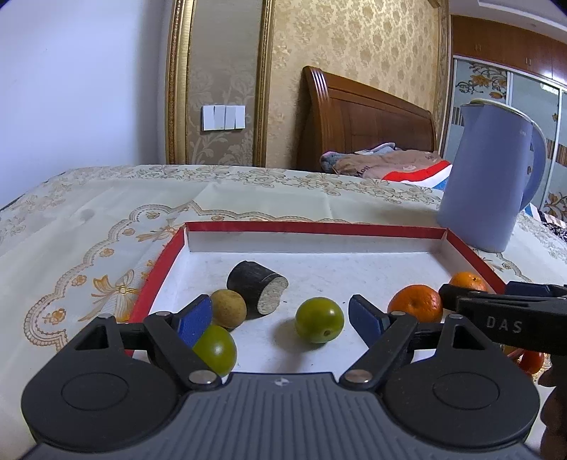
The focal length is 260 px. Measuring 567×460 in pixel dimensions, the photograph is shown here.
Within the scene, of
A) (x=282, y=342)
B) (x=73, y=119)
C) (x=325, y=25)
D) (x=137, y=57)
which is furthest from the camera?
(x=325, y=25)

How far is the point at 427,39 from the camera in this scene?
68.24 inches

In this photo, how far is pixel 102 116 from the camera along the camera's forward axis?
657 mm

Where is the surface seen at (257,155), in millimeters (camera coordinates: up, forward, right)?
(323, 1046, -94)

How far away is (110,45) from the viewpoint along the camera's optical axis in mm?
555

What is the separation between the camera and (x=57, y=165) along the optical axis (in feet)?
1.984

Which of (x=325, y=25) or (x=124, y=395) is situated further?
(x=325, y=25)

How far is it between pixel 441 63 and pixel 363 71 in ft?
5.369

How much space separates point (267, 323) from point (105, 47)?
0.941m

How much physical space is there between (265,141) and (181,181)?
2.068ft

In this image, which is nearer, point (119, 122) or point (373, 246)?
point (373, 246)

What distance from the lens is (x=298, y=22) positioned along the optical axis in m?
0.927

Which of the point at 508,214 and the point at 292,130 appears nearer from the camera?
the point at 508,214

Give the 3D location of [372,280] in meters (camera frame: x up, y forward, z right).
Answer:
(-0.045, 0.251, 0.091)

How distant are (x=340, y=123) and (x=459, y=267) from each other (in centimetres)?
111.2

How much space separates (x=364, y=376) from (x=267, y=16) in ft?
3.748

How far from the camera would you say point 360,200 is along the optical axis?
0.460 m

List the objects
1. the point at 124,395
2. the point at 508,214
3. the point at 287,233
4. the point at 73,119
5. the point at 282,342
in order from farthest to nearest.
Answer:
1. the point at 73,119
2. the point at 508,214
3. the point at 287,233
4. the point at 282,342
5. the point at 124,395

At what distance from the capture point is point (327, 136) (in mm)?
1145

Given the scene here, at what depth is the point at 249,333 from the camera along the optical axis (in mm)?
187

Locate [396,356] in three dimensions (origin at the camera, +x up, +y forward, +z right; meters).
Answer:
(-0.037, 0.069, 0.035)

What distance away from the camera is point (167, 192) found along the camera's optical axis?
42.7cm

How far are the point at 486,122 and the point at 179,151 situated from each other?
843 mm
